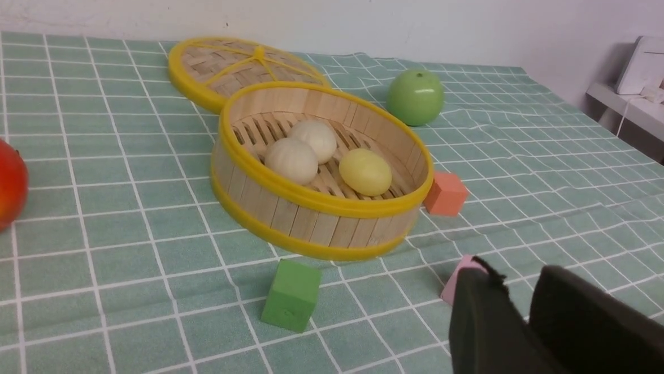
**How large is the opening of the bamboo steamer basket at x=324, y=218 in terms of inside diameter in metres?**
0.21

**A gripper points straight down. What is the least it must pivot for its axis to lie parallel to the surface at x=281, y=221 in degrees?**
0

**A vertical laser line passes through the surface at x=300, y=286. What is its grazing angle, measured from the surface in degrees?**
89

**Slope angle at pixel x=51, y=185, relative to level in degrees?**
0

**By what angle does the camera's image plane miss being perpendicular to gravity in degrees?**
57

